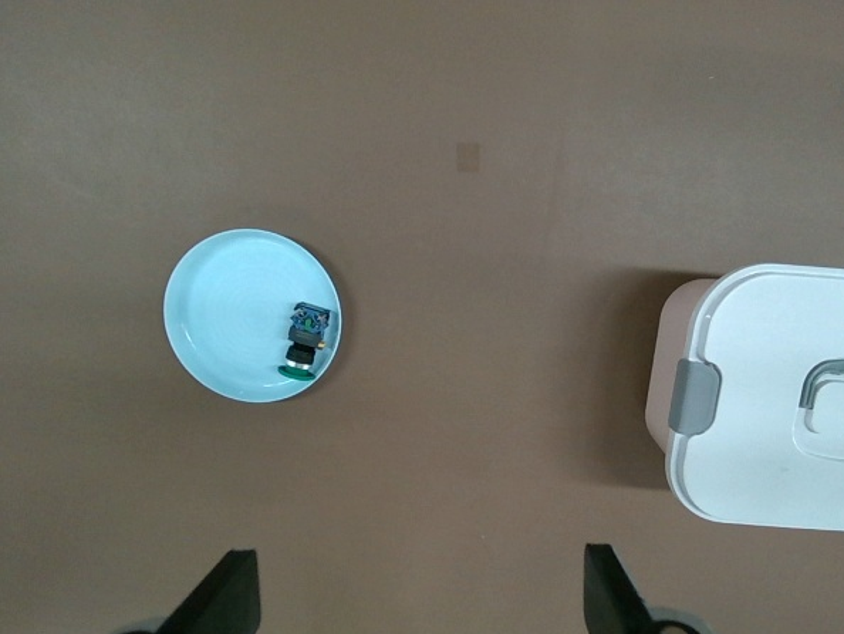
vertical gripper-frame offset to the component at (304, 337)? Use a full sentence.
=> In the eye-in-hand camera, the up/down gap between the gripper's aim and the component at (304, 337) is 36 mm up.
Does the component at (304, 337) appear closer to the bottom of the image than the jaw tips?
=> No.
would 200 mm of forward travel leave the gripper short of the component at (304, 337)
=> yes
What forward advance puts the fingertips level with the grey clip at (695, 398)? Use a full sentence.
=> Projected onto the approach axis, the distance from the fingertips to the grey clip at (695, 398) comes to 313 mm.
